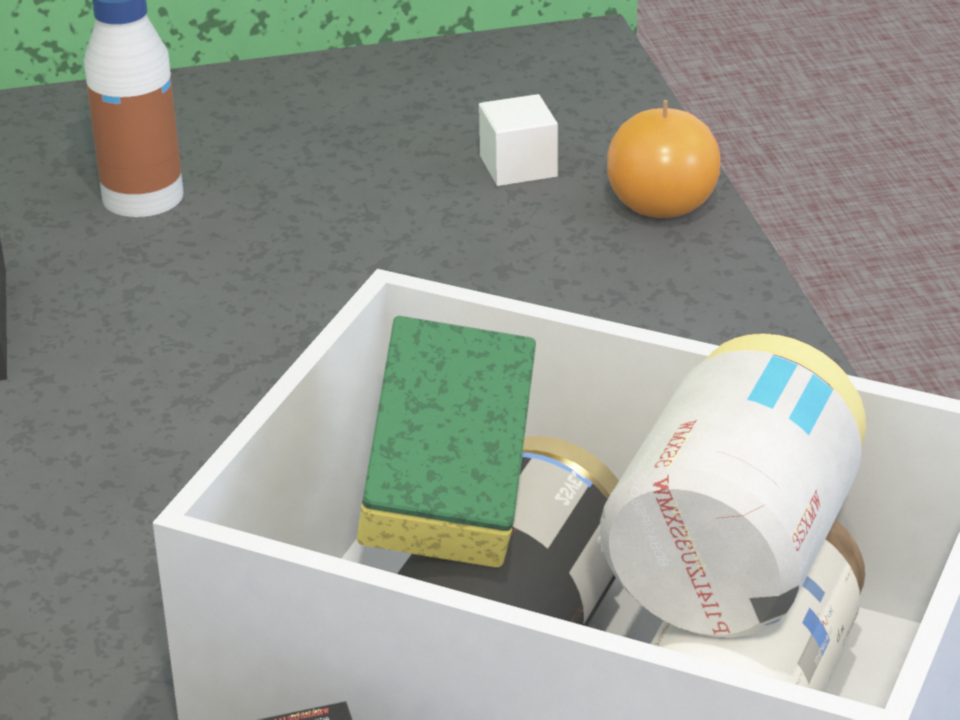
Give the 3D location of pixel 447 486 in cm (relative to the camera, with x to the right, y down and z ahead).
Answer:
(-1.3, 5.0, 89.2)

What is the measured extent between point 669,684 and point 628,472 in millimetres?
95

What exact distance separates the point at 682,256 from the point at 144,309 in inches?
11.79

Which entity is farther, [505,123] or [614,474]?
[505,123]

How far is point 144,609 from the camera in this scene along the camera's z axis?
1.020 meters

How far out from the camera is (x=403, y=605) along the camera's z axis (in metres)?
0.847

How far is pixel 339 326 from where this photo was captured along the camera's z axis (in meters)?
0.991

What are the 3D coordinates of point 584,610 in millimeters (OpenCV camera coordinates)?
(44, 105, 945)

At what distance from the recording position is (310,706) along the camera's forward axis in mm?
901

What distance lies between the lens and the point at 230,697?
36.15 inches

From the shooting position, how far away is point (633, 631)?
99.7 cm

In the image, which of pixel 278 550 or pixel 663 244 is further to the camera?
pixel 663 244

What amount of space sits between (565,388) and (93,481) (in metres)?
0.249

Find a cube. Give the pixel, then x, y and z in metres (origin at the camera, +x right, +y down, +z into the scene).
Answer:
(518, 140), at (0.022, -0.128, 1.311)

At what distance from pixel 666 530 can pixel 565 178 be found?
1.651 feet

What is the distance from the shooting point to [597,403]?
1007 millimetres

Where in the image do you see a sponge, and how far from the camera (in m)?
(448, 442), 0.904 m

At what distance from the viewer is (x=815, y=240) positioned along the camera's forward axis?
2.619 meters

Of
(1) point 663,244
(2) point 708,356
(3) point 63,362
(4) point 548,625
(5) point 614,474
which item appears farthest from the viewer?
(1) point 663,244
